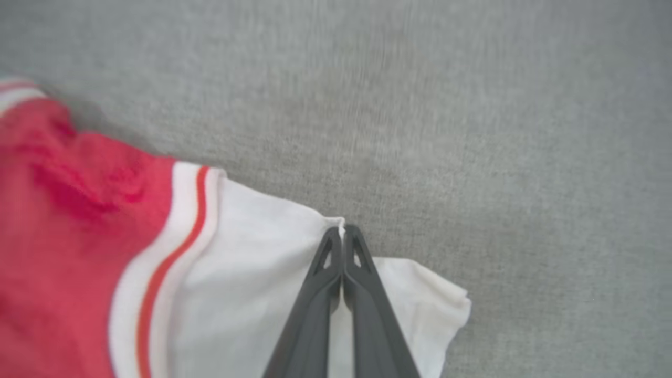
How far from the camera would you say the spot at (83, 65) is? It's 10.3 centimetres away.
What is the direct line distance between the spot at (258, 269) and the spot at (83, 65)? Roughly 11.2 centimetres in a straight line.
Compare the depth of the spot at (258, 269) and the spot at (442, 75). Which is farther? The spot at (442, 75) is further.
